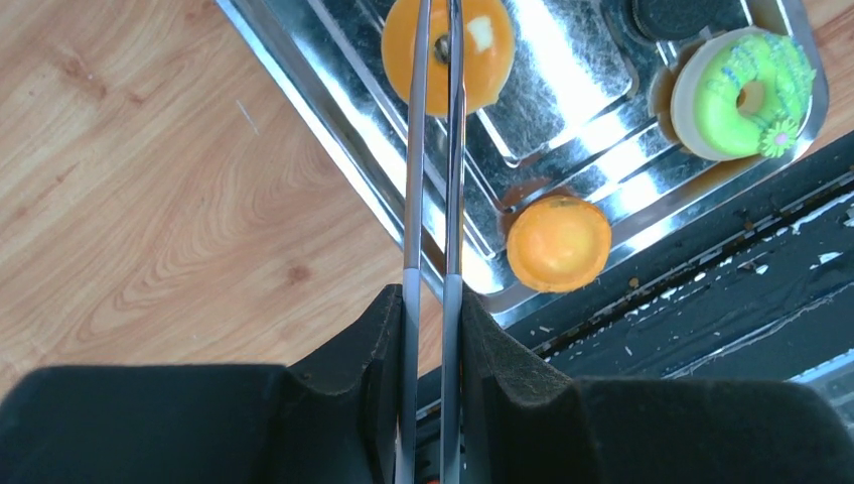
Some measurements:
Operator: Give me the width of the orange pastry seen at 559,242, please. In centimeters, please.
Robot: about 6.3 centimeters
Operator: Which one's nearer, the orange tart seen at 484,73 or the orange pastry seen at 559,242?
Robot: the orange tart
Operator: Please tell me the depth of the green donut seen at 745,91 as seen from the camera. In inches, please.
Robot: about 9.2 inches
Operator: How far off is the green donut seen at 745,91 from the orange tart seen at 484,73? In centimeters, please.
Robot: about 15.1 centimeters
